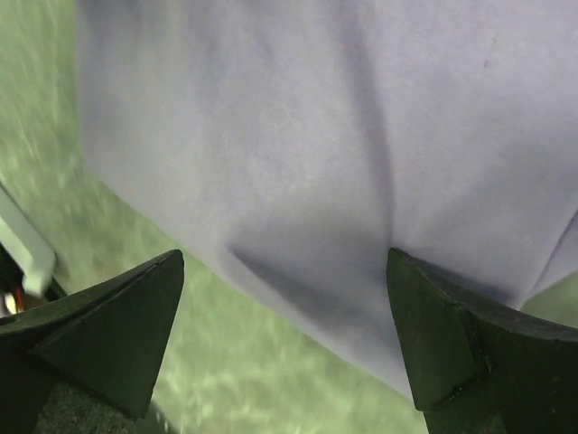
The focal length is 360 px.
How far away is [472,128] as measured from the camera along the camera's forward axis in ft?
0.40

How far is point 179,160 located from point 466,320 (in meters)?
0.17

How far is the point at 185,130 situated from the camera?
193mm

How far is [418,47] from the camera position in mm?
123

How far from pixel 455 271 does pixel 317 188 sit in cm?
6.5

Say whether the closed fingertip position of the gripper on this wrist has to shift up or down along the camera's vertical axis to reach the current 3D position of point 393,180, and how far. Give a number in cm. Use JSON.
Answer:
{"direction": "up", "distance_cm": 3.2}

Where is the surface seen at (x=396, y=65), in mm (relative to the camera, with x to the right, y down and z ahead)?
(36, -54, 128)

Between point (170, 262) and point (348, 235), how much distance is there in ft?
0.24

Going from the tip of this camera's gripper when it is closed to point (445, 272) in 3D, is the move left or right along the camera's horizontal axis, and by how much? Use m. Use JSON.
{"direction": "right", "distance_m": 0.063}

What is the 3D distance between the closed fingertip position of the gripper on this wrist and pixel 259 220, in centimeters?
3.5

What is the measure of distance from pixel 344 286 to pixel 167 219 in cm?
12.4

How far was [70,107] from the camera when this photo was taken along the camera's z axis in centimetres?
25.6

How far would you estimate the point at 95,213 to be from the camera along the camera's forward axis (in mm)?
278

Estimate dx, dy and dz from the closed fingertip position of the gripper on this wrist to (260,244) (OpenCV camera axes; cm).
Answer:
(-1.3, -0.4, 3.2)

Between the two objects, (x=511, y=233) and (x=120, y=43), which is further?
(x=120, y=43)

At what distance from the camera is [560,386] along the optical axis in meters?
0.05

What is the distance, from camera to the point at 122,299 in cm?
9.8

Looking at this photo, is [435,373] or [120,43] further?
[120,43]

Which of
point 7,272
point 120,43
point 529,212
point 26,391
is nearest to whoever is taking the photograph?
point 26,391

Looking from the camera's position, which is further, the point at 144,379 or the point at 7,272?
the point at 7,272

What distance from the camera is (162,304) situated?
0.13 meters

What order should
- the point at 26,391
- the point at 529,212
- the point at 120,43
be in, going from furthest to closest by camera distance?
the point at 120,43 > the point at 529,212 > the point at 26,391

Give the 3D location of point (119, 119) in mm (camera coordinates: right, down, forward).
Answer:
(-114, -62, 228)

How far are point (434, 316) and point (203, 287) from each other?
6.58 inches

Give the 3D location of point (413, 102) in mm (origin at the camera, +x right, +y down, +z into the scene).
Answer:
(43, -41, 129)

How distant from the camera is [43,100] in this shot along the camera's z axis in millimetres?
273

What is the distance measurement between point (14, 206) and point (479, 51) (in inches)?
16.54
